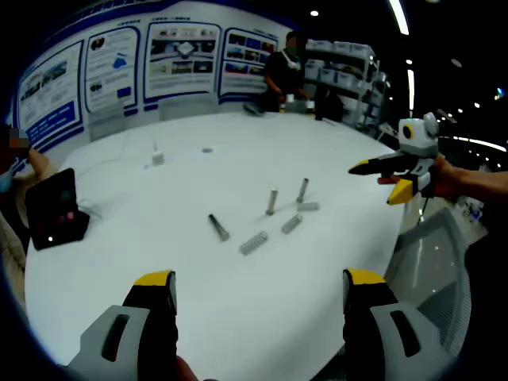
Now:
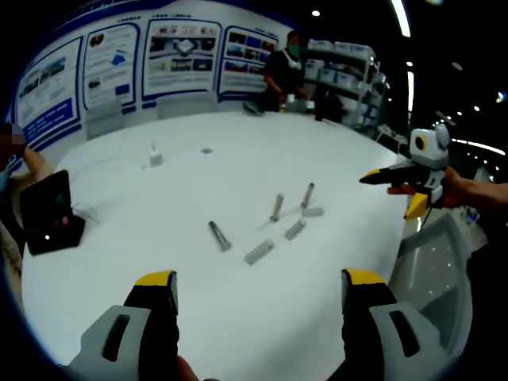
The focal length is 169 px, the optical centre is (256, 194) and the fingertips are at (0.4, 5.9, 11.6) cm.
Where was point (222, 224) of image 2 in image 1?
[220, 217]
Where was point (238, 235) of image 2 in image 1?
[236, 227]
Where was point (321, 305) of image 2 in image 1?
[320, 304]
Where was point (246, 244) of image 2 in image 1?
[243, 236]
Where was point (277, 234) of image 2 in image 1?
[273, 228]
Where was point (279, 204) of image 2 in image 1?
[274, 198]
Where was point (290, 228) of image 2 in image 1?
[286, 223]
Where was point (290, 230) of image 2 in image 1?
[287, 224]
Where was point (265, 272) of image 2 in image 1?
[261, 263]
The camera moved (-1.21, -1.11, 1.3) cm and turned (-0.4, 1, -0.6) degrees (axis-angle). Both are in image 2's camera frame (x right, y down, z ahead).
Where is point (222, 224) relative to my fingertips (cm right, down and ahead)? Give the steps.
Same point in image 1: (220, 217)
Lens distortion: small
Without the rotation = (220, 217) rotated by (0.4, -1, 0.6) degrees = (217, 215)
Shift in y = 215 - 224 = -9 px, too small to triangulate
Depth by eye: about 29.0 cm
Right of the camera: about -6.1 cm
Down from the camera: about 5.4 cm
From the fingertips = (right, down, depth) - fingertips = (-6.1, 5.4, 29.0) - (0.4, 5.9, 11.6) = (-6.5, -0.5, 17.4) cm
If I closed now, would that point be between the fingertips? no
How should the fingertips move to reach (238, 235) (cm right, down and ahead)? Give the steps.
Same point in image 1: (236, 227)
Lens distortion: small
Without the rotation = (236, 227) rotated by (0.4, -1, 0.6) degrees = (233, 226)
Shift in y = 226 - 235 = -9 px, too small to triangulate
Depth by eye: about 27.7 cm
Right of the camera: about -3.1 cm
Down from the camera: about 6.9 cm
From the fingertips = (right, down, depth) - fingertips = (-3.1, 6.9, 27.7) - (0.4, 5.9, 11.6) = (-3.5, 1.0, 16.1) cm
If I closed now, would that point be between the fingertips? no
